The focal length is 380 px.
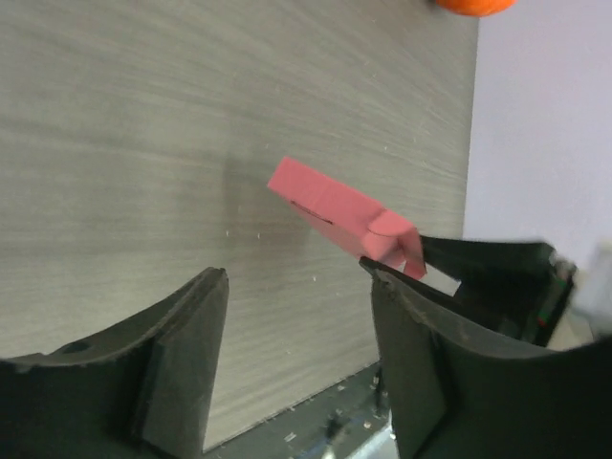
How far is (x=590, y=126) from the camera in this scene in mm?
683

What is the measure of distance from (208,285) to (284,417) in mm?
295

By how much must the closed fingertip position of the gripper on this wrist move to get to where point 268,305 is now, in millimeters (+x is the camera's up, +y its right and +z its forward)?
(-48, -31, 187)

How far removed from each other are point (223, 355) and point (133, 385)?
24.8 centimetres

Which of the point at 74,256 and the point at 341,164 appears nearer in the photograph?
the point at 74,256

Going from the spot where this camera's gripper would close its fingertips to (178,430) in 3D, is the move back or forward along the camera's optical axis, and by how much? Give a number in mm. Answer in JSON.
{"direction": "back", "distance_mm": 61}

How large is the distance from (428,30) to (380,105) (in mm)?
193

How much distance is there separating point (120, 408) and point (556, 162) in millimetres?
845

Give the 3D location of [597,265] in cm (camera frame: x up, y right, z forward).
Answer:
(-1.5, 13.1, 16.8)

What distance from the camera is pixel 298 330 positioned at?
1.224 ft

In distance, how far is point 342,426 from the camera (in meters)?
0.451

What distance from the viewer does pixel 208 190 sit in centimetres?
27.6

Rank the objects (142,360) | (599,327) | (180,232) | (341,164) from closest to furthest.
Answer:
1. (142,360)
2. (599,327)
3. (180,232)
4. (341,164)

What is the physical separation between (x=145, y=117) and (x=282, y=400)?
279 millimetres

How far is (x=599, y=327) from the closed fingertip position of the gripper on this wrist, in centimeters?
12.5

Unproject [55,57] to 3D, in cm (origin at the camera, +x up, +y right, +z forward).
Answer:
(9.1, -13.1, 19.3)

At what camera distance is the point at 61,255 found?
20.4 cm

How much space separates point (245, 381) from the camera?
32.2 cm

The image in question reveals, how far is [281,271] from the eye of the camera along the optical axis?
34.6 centimetres

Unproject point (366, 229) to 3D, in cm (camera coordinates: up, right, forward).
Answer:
(0.1, 3.8, 24.0)

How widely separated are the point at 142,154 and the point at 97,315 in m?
0.101

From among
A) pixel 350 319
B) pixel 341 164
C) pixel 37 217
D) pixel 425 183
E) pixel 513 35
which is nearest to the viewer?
pixel 37 217

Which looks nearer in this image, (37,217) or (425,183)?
(37,217)

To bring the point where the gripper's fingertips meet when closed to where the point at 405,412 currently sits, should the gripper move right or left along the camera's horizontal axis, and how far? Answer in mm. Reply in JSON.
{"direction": "right", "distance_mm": 30}

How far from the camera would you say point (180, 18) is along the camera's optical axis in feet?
0.805

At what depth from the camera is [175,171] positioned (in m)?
0.253

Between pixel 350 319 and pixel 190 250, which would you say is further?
pixel 350 319
